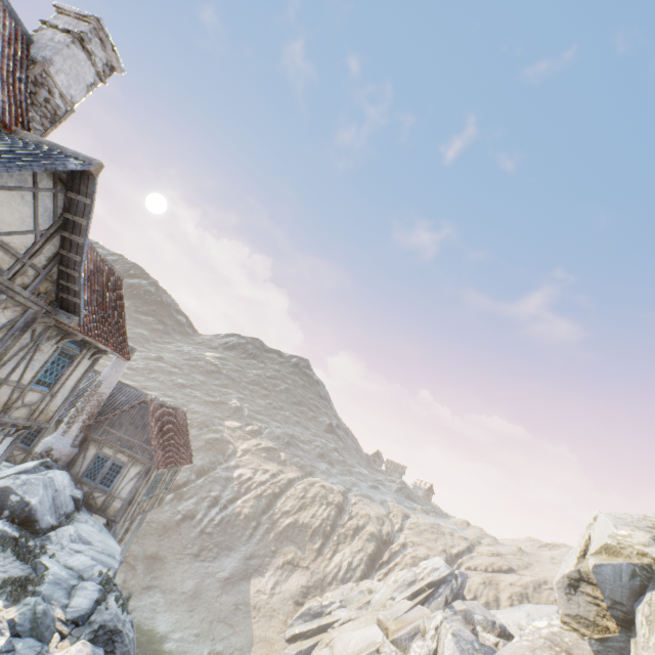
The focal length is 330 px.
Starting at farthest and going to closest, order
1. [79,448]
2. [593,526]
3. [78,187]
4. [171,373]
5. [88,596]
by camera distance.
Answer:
1. [171,373]
2. [593,526]
3. [79,448]
4. [88,596]
5. [78,187]

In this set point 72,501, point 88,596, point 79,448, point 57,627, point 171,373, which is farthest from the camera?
point 171,373

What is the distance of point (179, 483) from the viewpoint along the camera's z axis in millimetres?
43281

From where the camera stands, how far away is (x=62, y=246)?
7.62 metres

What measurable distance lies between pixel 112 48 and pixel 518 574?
62.3 meters

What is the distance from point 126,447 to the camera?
17625mm

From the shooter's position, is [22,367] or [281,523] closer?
[22,367]

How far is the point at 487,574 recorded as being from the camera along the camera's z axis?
41.8 meters

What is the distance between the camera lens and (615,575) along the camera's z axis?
20031 mm

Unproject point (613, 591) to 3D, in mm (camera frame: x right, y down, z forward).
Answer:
(17373, 16006, 19891)

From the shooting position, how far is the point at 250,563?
36.5m

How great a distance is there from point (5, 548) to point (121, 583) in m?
23.3

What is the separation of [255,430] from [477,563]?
45.9m

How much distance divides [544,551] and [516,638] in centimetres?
5134

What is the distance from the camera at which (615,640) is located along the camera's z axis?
758 inches

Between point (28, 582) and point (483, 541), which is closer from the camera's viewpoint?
point (28, 582)

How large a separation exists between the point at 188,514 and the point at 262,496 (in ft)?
37.7

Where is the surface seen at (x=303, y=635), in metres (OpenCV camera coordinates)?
(-2.14, 27.42, 29.20)

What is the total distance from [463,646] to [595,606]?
9.19 metres

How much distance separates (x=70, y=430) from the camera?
17125mm

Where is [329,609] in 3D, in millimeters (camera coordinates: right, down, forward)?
(151, 27658, 32125)

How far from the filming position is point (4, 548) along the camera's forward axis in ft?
35.4

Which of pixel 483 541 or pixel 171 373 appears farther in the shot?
pixel 171 373
